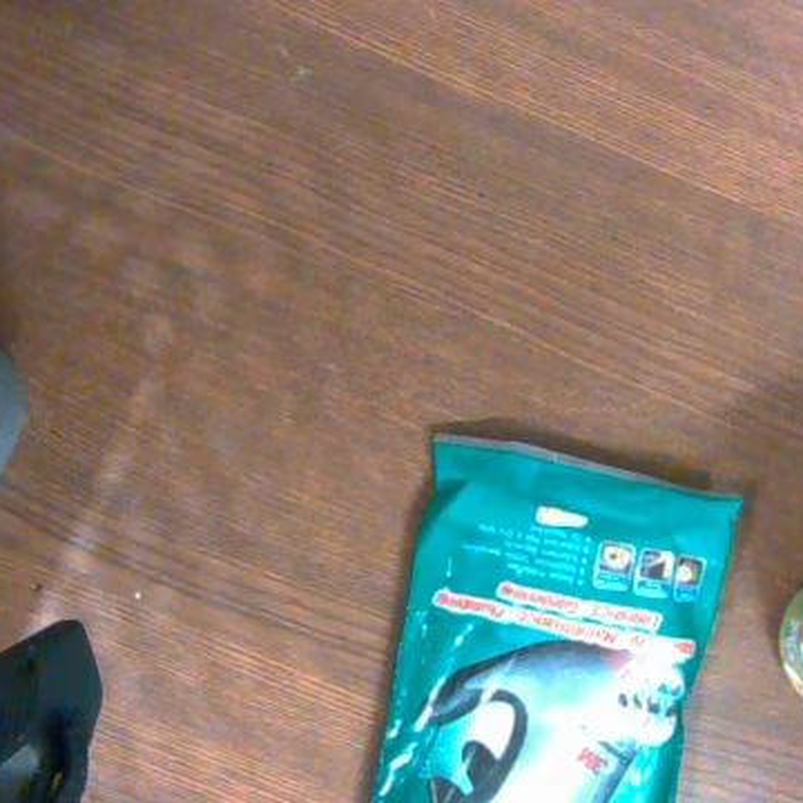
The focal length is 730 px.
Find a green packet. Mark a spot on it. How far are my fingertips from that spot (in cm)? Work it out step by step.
Where the fingertips would meet: pixel (452, 658), depth ≈ 9.5 cm
Green packet: pixel (574, 549), depth ≈ 31.2 cm
Ahead = object depth - fingertip depth = 31.2 - 9.5 = 21.7 cm
Right of the fingertips ≈ 5.0 cm
Down from the fingertips ≈ 3.0 cm
Straight-line distance = √(ahead² + right² + down²) = √(21.7² + 5.0² + 3.0²) = 22.5 cm
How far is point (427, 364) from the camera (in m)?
0.341
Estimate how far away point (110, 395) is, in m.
0.332
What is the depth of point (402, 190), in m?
0.347
